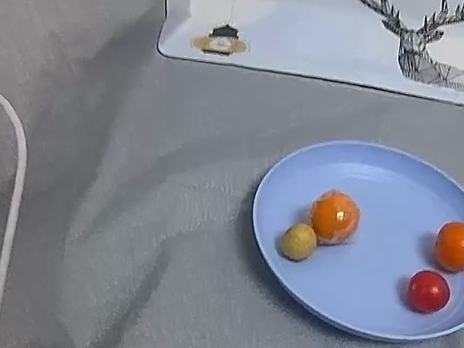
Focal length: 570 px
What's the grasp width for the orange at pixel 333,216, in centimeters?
About 4 cm
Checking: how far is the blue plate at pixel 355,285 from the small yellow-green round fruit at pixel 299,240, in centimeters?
About 5 cm
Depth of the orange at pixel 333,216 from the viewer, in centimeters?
About 41 cm
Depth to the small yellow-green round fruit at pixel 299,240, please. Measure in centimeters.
About 41 cm
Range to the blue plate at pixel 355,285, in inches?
About 16 in
